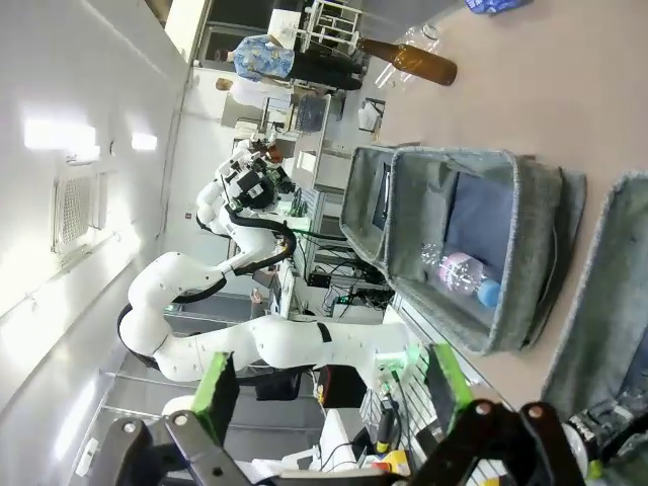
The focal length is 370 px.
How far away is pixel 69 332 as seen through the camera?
8.568 ft

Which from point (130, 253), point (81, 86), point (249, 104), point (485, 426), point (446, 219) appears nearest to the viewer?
point (485, 426)

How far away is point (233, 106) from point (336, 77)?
175.9cm

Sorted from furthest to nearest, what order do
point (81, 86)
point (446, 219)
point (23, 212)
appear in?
point (81, 86)
point (23, 212)
point (446, 219)

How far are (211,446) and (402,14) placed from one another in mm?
3855

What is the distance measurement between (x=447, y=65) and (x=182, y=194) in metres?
5.441

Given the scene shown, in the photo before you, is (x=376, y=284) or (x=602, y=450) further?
(x=376, y=284)

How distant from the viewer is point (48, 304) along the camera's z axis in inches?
84.55

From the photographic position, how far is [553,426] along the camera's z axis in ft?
0.259

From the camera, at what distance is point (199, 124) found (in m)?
5.114

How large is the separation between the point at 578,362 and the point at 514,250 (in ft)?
0.404

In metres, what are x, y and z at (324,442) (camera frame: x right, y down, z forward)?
(0.003, 0.655, 1.109)

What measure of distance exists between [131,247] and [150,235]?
73.7 centimetres

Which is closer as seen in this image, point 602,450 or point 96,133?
point 602,450

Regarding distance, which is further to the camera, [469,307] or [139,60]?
[139,60]

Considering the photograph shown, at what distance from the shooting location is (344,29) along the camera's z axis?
440.9 cm

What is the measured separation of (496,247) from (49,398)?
3.211 meters

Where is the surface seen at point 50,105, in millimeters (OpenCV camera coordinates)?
(-1908, -998, 1884)

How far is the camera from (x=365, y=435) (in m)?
1.028

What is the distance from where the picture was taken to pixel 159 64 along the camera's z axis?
3.916m

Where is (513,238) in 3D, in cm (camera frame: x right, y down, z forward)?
(17.7, -1.0, 30.7)

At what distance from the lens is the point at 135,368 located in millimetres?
3694

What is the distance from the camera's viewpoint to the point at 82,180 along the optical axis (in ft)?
8.428
